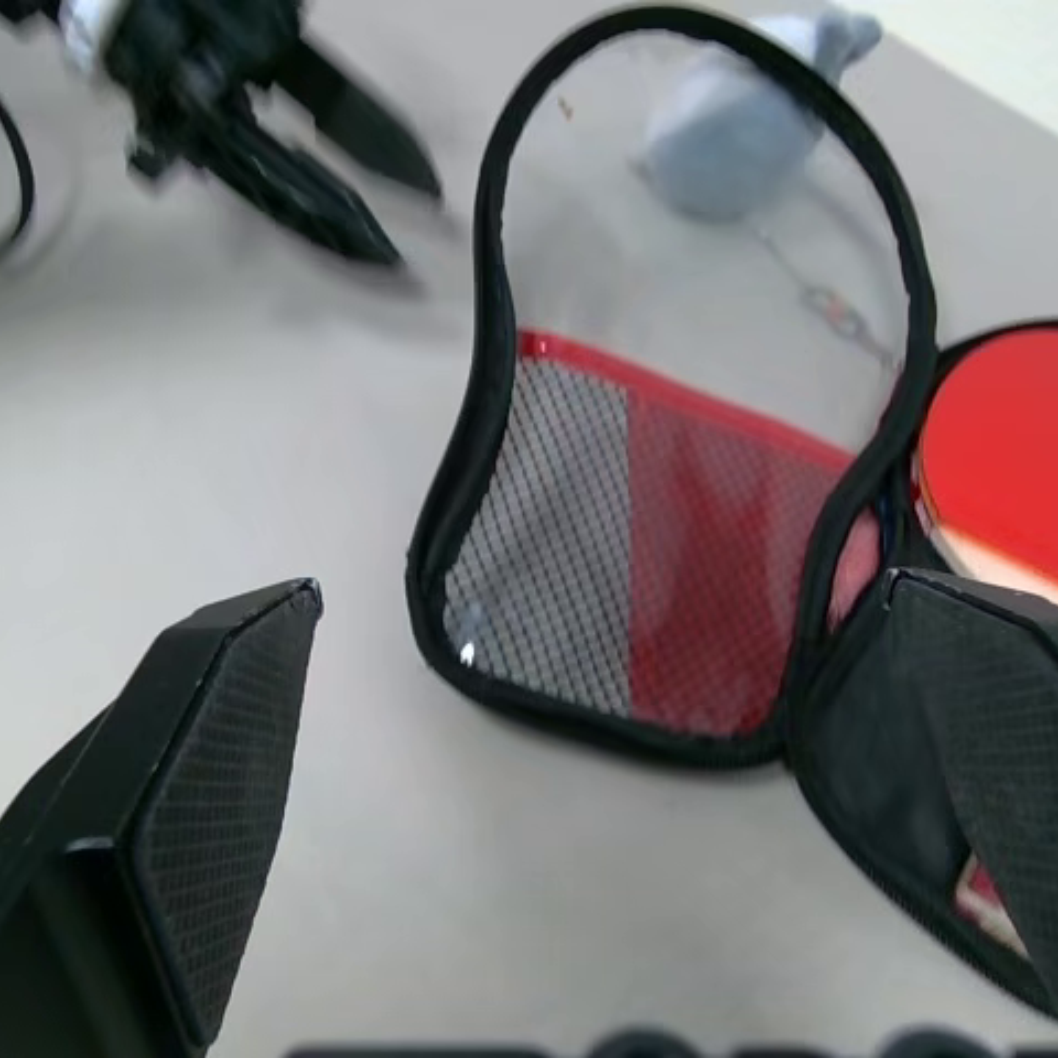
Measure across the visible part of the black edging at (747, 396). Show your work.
Actual size ≈ 15.2 cm
Edge pixels: (474, 346), (916, 428)
Size in the image = √((916 − 474)² + (428 − 346)²) = 450 px
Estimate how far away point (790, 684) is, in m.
0.24
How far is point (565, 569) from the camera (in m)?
0.25
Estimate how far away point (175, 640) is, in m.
0.08
